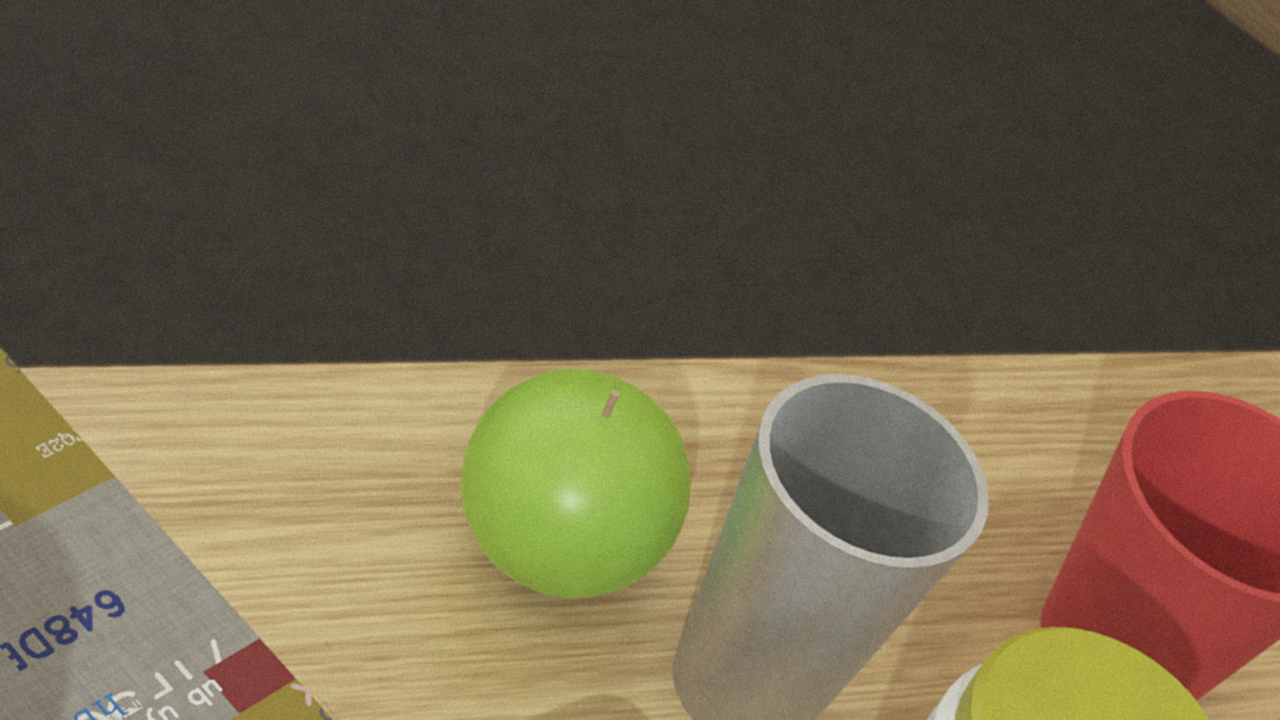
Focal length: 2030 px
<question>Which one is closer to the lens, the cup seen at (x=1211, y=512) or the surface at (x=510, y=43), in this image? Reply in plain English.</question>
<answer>Weighing the cup seen at (x=1211, y=512) against the surface at (x=510, y=43) for camera distance, the nearer is the cup seen at (x=1211, y=512).</answer>
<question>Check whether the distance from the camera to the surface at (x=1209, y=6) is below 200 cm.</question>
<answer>No</answer>
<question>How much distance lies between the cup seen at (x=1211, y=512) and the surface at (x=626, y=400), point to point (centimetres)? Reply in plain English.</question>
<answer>The distance from the cup seen at (x=1211, y=512) to the surface at (x=626, y=400) is 21.2 cm.</answer>
